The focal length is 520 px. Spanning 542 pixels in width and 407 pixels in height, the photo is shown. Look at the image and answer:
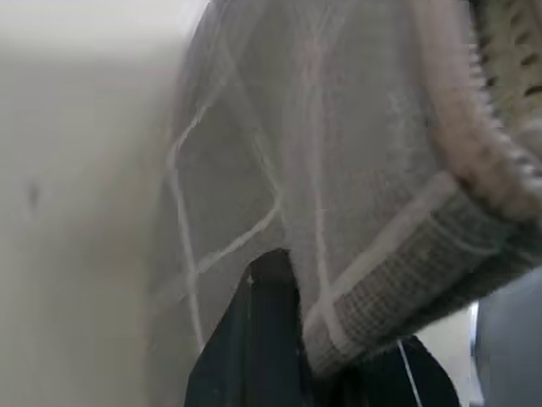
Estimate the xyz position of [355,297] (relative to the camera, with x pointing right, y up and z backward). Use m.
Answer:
(0.010, -0.011, -0.059)

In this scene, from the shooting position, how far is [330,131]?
0.068m

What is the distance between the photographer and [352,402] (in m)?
0.059

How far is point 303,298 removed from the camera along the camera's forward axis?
0.218ft

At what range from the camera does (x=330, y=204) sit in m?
0.063

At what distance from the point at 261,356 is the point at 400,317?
0.056ft

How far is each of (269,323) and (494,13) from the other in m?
0.047

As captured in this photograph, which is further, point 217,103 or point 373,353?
point 217,103

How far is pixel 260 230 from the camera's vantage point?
10.3 centimetres

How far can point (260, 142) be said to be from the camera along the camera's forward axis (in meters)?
0.108

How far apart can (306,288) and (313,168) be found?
16mm

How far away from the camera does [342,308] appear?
0.197ft

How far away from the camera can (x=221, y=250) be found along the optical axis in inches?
4.53

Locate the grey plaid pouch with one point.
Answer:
(367,167)

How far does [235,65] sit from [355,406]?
0.086m

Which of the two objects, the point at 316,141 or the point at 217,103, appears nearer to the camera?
the point at 316,141

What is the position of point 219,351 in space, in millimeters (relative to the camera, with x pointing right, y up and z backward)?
(-6, -18, -62)
